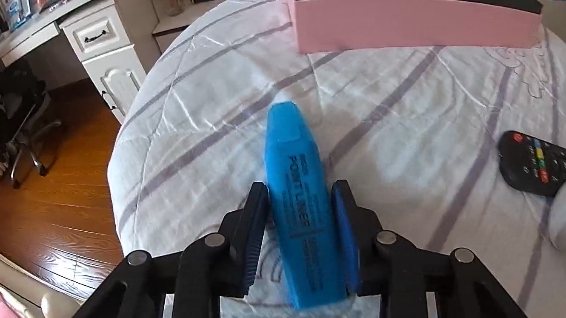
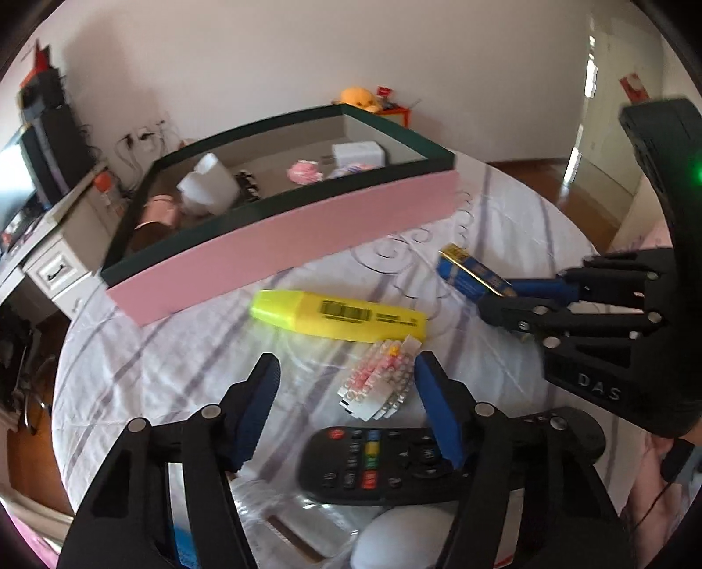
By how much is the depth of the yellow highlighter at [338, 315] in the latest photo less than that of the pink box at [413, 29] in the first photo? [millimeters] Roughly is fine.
45 millimeters
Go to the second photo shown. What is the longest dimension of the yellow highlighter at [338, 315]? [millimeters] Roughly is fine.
roughly 104 millimeters
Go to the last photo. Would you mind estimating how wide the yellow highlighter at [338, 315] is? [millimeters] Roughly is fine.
roughly 24 millimeters
